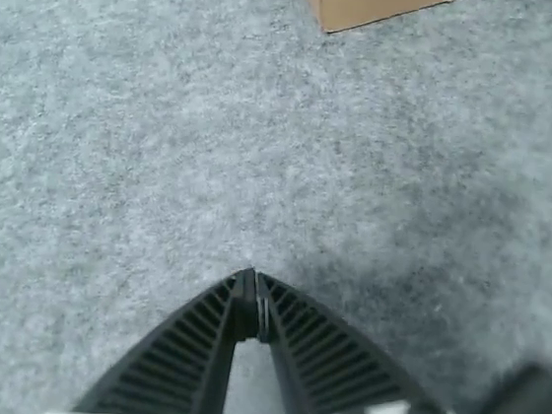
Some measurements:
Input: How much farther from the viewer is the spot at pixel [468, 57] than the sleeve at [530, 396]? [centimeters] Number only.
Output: 7
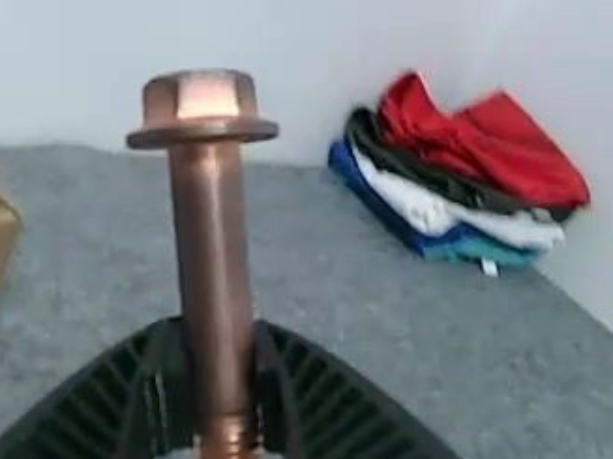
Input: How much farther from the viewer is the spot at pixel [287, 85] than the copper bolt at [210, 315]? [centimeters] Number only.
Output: 56
